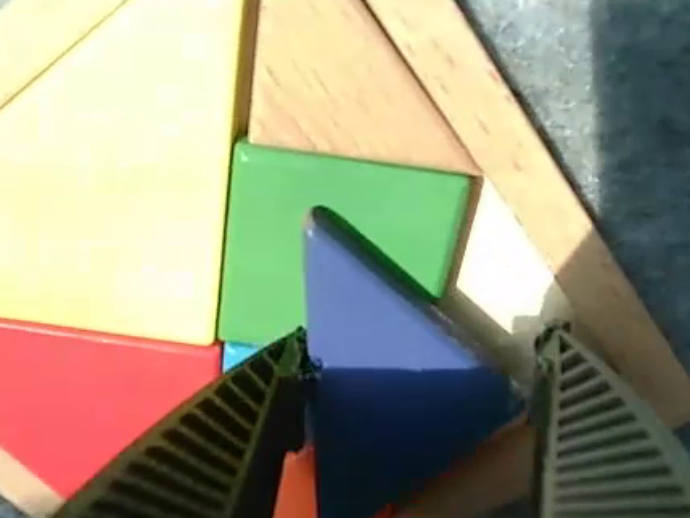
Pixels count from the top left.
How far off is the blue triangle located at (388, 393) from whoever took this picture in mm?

The blue triangle located at (388, 393) is at a depth of 116 mm.

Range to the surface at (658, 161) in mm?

The distance from the camera to the surface at (658, 161) is 114 mm.

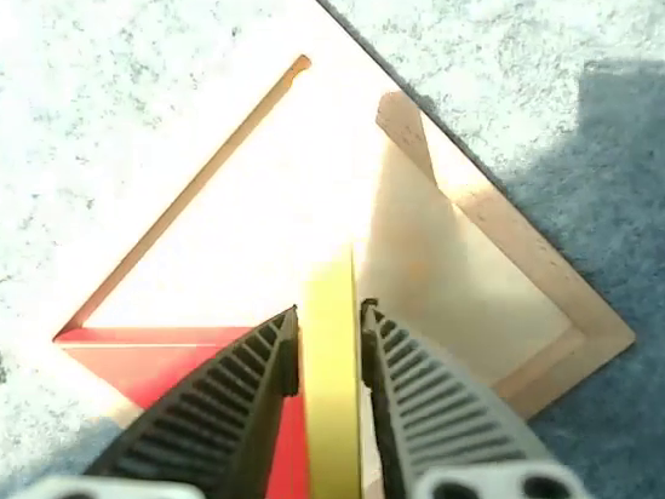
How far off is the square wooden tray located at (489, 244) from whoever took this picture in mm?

The square wooden tray located at (489, 244) is at a depth of 138 mm.

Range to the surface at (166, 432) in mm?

The distance from the camera to the surface at (166, 432) is 89 mm.

